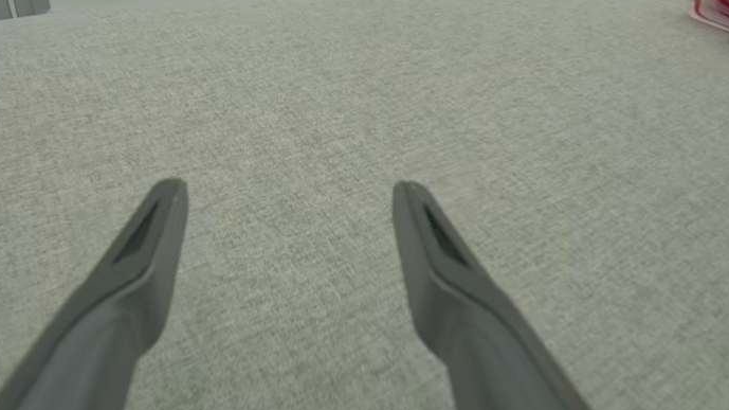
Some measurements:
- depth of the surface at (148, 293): 7.6 centimeters.
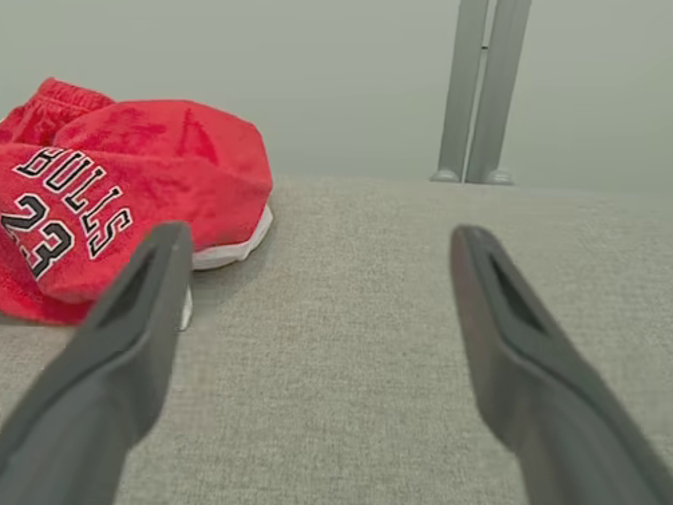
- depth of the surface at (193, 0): 72.3 centimeters.
